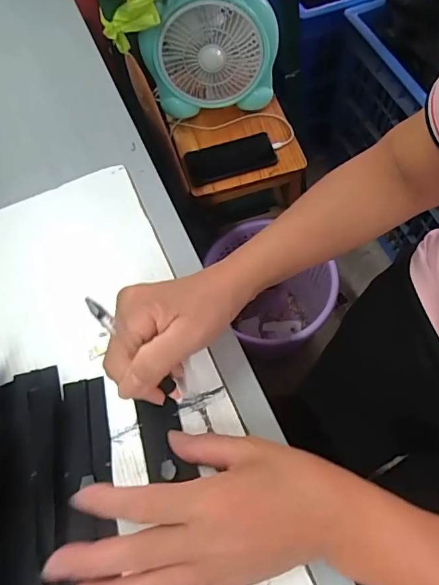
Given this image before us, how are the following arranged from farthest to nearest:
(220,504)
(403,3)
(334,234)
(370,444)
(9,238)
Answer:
1. (403,3)
2. (370,444)
3. (9,238)
4. (334,234)
5. (220,504)

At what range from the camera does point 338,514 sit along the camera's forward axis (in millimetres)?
264

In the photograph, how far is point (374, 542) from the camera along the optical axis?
26.2cm

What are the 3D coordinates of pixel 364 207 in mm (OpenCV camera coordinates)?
(128, -75, 377)

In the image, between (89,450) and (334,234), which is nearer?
(89,450)

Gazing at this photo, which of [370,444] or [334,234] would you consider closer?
[334,234]

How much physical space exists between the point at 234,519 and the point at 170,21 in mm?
726

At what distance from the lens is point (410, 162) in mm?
355

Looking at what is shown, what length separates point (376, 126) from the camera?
968 mm

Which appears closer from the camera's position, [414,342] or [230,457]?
[230,457]

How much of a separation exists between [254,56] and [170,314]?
643mm

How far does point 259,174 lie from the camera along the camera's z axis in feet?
2.64

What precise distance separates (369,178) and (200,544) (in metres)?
0.30

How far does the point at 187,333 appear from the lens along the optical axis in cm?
30.1

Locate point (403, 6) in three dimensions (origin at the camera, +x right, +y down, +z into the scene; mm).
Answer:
(372, -580, 825)

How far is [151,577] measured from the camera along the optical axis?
26.9cm

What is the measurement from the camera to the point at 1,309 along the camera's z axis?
397 millimetres

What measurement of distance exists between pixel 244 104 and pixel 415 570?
0.79 metres

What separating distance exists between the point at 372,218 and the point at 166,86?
57.4 cm

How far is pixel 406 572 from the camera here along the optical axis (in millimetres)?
261

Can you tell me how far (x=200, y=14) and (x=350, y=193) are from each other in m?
0.55

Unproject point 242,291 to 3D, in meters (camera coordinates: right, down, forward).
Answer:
(0.018, -0.001, 0.344)

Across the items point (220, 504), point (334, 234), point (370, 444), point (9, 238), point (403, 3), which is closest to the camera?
point (220, 504)
